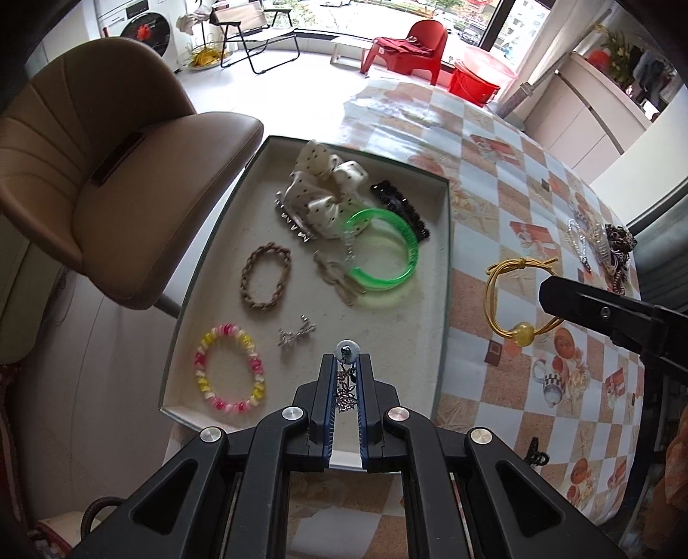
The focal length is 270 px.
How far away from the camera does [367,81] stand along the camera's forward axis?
1.225 ft

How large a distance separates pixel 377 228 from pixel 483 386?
0.638ft

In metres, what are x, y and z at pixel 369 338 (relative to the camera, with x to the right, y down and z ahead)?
(0.019, 0.039, 0.227)

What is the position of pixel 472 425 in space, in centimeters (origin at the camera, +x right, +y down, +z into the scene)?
(12.2, 12.8, 21.5)

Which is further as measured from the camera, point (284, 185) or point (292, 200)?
point (284, 185)

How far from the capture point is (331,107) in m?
1.170

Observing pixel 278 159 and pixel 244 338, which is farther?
pixel 278 159

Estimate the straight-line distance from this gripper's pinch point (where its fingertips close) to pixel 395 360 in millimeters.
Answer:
106

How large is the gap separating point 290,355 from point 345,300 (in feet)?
0.221

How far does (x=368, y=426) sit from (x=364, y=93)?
475 mm

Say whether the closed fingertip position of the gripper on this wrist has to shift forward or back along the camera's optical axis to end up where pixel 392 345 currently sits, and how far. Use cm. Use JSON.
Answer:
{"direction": "forward", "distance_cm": 9.8}

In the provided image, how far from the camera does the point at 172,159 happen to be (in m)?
0.408

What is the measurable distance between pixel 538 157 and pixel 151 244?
73.8 cm

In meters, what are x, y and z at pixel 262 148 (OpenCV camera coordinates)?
(-0.092, -0.158, 0.248)

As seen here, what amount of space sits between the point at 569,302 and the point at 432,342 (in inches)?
5.51

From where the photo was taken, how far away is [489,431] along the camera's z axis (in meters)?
0.066

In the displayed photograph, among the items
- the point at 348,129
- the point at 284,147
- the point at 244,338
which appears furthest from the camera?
the point at 348,129

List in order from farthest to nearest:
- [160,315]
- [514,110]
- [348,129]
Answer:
1. [514,110]
2. [160,315]
3. [348,129]

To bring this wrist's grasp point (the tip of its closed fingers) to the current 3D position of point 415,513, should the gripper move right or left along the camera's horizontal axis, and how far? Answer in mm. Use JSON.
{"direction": "right", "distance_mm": 16}

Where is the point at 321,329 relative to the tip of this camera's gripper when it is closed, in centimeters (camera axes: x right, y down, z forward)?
(-2.2, -0.5, 9.2)

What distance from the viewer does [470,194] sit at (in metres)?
0.310

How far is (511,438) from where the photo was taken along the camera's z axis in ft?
0.700

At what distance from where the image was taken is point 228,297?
0.218 metres

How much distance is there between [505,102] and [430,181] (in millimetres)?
1787

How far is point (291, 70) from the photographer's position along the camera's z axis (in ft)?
4.228

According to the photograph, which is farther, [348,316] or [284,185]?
[284,185]

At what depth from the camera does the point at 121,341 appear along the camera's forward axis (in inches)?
26.37
